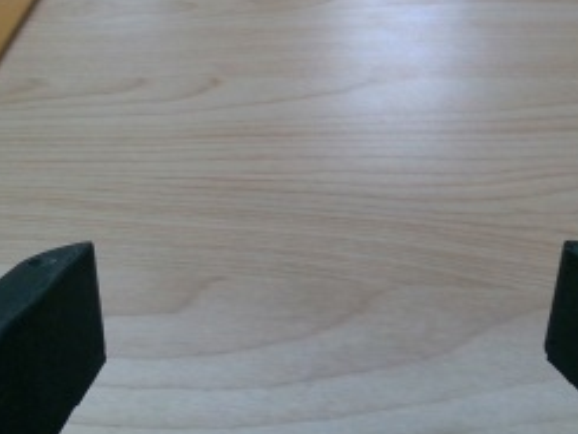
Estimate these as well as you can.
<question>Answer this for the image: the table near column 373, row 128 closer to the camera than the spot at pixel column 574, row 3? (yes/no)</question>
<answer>yes</answer>
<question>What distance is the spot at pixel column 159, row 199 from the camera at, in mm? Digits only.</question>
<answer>183</answer>
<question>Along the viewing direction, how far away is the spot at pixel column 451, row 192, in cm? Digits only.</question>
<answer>17.7</answer>
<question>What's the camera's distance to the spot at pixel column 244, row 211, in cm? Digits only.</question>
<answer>17.8</answer>
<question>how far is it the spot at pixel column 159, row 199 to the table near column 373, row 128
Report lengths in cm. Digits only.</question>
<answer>8.5</answer>
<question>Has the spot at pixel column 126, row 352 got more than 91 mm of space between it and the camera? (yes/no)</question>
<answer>yes</answer>
